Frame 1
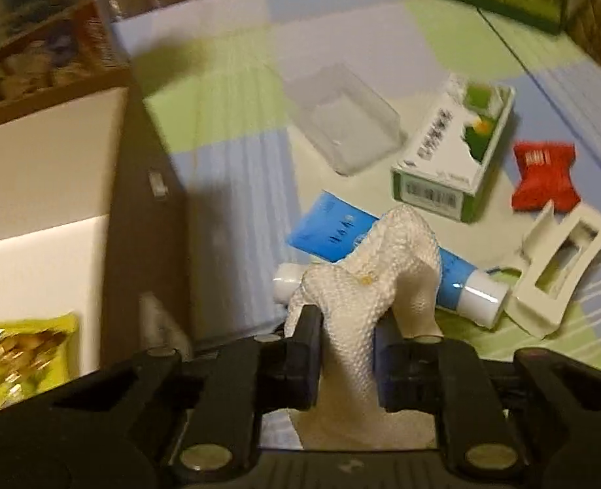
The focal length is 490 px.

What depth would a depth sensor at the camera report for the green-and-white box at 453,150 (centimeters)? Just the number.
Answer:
29.9
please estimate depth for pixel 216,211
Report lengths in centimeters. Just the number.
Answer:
34.0
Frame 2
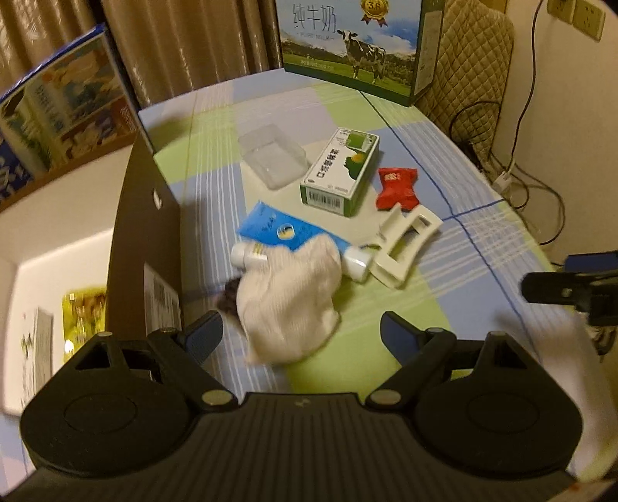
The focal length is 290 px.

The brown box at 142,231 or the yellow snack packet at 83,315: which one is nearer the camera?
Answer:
brown box
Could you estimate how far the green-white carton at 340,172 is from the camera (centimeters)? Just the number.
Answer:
29.5
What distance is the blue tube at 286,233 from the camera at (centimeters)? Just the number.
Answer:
28.6
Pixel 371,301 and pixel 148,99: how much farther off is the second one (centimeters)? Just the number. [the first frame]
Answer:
30.4
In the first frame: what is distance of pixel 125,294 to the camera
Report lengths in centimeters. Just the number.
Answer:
19.1
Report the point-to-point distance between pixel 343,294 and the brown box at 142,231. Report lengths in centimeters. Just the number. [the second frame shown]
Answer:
17.9
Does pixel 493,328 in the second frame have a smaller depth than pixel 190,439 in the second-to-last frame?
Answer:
no
